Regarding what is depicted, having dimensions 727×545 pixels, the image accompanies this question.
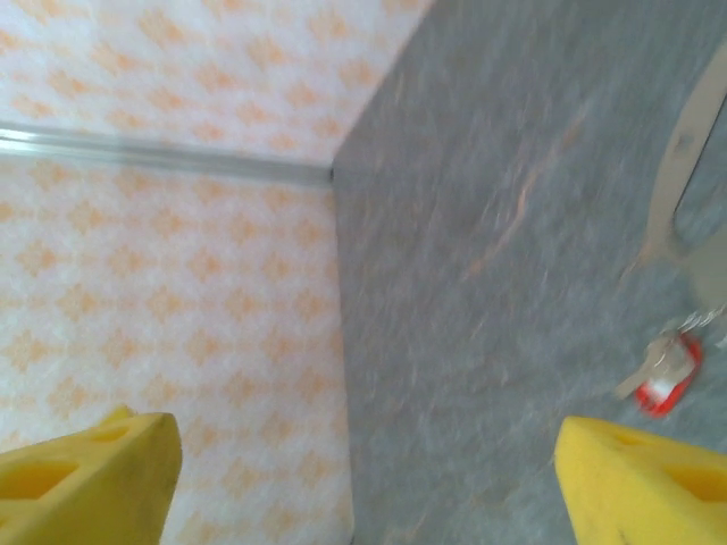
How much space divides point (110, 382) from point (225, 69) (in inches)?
19.43

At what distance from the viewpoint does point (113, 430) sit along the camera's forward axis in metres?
0.08

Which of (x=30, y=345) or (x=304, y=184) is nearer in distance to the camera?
(x=30, y=345)

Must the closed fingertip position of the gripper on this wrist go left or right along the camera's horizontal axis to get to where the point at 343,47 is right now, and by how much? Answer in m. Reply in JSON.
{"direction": "left", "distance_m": 0.032}

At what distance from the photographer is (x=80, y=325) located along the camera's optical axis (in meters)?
0.68

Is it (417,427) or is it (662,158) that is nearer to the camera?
(662,158)

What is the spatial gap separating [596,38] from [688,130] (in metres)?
0.10

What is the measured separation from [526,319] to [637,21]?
205 millimetres

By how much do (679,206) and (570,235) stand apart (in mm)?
74

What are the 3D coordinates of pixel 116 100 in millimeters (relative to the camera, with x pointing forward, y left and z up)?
(644, 368, 247)

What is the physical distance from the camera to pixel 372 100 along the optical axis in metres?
0.65

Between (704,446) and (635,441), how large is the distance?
19.4cm

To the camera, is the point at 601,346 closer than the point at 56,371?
Yes

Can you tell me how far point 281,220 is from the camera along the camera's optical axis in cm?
84.5

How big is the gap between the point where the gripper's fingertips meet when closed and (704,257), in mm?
217

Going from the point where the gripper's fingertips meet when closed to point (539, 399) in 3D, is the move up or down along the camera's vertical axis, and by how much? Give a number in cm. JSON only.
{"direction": "down", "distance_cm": 6.0}

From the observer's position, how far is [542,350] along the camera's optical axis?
0.32 meters

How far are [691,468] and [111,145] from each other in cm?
85.8

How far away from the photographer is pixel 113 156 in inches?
29.23

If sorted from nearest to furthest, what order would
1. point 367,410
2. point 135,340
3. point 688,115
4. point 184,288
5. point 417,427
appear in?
point 688,115 → point 417,427 → point 367,410 → point 135,340 → point 184,288

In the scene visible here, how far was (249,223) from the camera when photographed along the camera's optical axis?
82.1cm

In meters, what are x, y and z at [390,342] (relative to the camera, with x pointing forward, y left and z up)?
(0.563, -0.028, -0.093)

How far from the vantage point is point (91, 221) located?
0.72 metres

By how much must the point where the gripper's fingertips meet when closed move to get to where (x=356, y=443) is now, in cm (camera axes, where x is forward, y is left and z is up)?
(56.9, 1.8, -22.6)

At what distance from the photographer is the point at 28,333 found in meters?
0.65

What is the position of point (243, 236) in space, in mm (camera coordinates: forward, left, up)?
(811, 227, 59)

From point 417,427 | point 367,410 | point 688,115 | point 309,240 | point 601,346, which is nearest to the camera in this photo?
point 688,115
